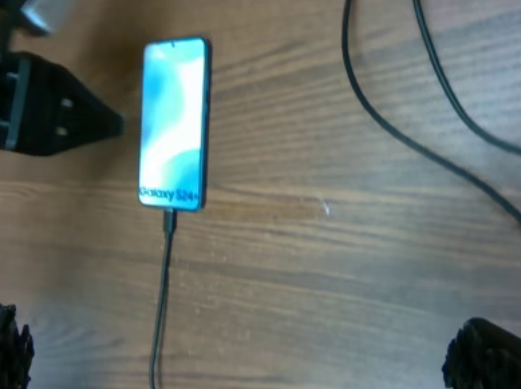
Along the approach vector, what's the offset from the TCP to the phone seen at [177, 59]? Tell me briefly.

Close to 342mm.

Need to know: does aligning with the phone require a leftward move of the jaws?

yes

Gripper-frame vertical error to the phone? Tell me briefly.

6mm up.

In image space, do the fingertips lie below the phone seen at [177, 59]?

Yes.

